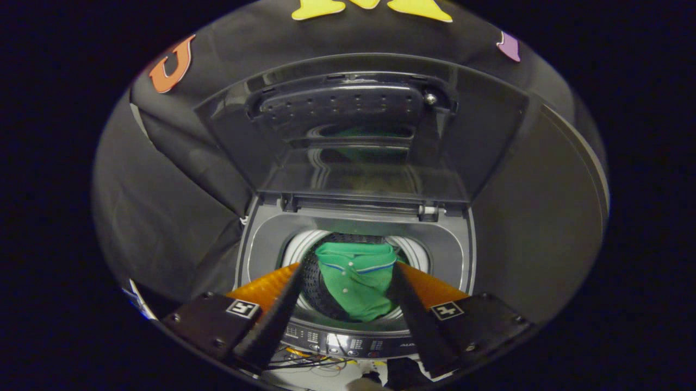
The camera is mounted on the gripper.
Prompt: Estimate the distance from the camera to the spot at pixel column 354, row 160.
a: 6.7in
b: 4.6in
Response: a

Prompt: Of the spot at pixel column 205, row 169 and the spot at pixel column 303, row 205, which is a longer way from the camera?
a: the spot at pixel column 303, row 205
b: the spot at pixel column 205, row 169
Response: b

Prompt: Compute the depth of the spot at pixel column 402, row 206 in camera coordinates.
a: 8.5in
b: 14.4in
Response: a

